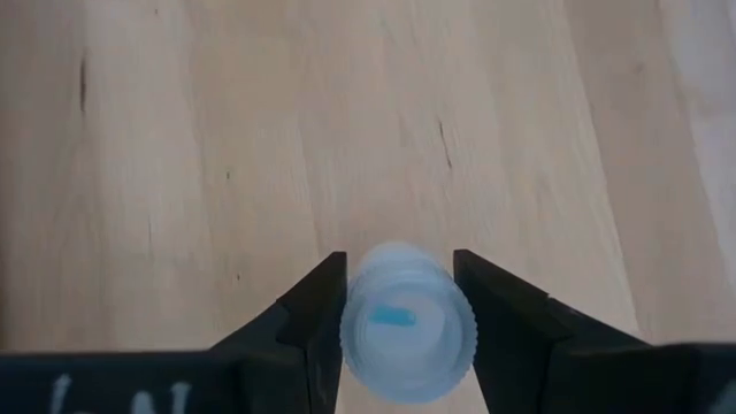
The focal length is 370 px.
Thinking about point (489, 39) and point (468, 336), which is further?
point (489, 39)

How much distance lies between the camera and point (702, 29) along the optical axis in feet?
0.61

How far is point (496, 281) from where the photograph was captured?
83 millimetres

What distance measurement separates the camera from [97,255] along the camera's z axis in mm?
164

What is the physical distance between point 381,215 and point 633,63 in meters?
0.15

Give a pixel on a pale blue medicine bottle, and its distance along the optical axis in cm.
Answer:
(405, 337), 8.1 cm

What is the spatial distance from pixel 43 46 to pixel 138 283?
0.405 feet

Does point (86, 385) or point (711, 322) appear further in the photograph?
point (711, 322)

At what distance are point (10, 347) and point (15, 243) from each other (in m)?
0.04

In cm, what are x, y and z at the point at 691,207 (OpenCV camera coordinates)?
(15.5, 0.1, 17.6)

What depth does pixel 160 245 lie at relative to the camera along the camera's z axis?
166 mm

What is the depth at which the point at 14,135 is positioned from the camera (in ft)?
0.56

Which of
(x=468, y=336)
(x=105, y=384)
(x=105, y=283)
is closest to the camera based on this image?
(x=105, y=384)

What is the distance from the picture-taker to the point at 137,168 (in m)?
0.17

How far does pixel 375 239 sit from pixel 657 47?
6.82 inches

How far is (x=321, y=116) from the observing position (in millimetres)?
175

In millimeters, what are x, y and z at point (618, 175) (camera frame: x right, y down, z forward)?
(119, -15, 177)

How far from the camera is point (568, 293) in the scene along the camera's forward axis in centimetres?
16.9
